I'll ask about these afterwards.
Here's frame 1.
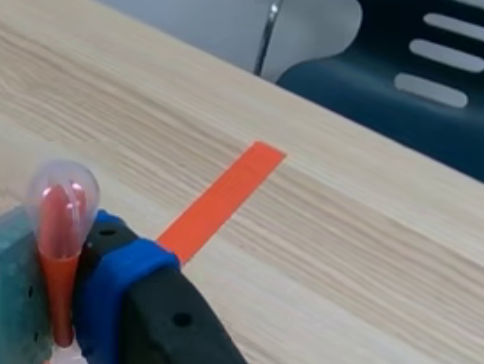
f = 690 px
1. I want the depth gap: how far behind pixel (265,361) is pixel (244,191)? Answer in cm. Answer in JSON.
{"result_cm": 8.1}
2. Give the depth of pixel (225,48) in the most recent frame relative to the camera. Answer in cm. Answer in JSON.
{"result_cm": 119.3}
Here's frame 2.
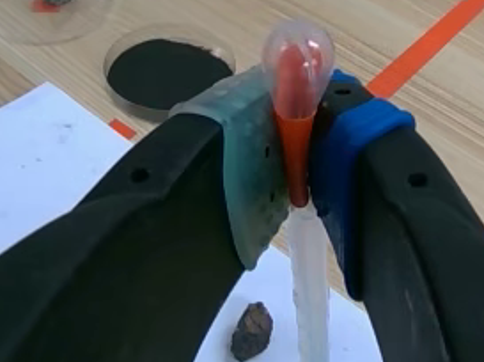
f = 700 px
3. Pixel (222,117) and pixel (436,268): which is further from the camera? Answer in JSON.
{"result": "pixel (222,117)"}
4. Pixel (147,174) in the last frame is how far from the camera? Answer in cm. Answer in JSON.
{"result_cm": 9.3}
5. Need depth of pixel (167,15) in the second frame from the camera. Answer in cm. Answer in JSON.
{"result_cm": 54.2}
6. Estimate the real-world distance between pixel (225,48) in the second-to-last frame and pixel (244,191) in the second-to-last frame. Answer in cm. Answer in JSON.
{"result_cm": 84.2}
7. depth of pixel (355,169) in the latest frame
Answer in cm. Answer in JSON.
{"result_cm": 9.9}
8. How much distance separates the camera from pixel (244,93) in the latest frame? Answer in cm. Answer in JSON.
{"result_cm": 11.0}
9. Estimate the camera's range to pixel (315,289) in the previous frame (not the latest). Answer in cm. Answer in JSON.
{"result_cm": 34.3}
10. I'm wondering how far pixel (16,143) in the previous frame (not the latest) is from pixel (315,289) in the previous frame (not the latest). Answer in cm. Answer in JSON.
{"result_cm": 17.6}
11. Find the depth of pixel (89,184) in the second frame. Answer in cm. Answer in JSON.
{"result_cm": 44.2}
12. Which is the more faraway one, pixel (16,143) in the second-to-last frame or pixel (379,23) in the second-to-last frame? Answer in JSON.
{"result": "pixel (379,23) in the second-to-last frame"}
